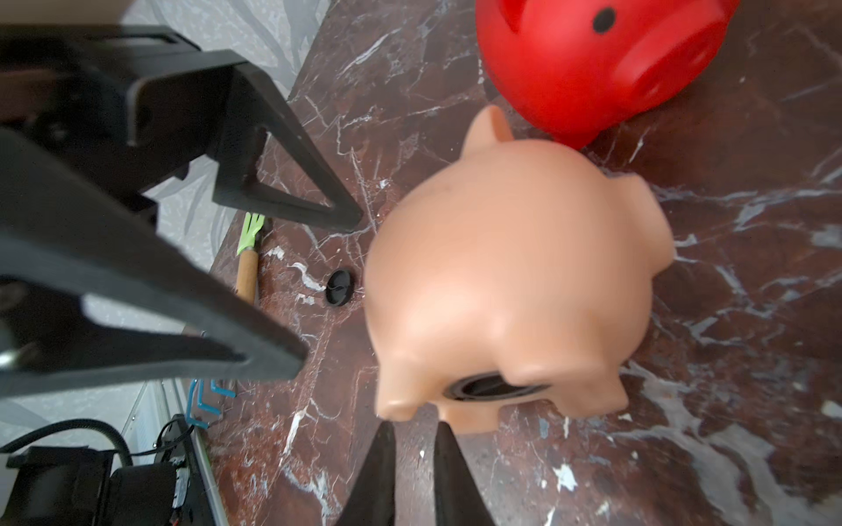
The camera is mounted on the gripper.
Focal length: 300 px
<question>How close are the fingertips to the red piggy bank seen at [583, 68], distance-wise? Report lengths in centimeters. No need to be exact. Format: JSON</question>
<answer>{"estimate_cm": 15}</answer>
